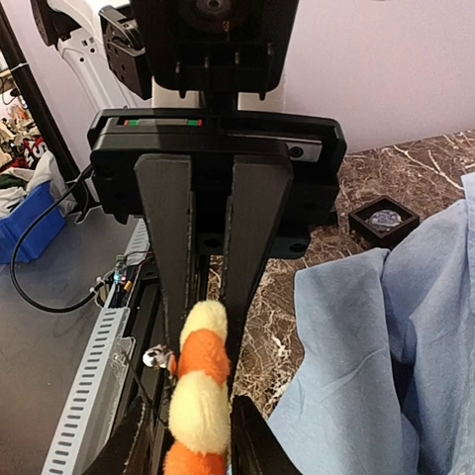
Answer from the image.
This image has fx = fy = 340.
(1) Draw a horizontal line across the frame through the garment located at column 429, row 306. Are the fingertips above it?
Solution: no
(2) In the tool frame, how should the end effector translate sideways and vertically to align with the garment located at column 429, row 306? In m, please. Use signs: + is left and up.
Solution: -0.154, -0.031
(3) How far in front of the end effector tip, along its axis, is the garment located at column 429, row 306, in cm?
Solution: 8.3
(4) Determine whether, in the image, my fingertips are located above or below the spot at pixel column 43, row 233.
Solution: below
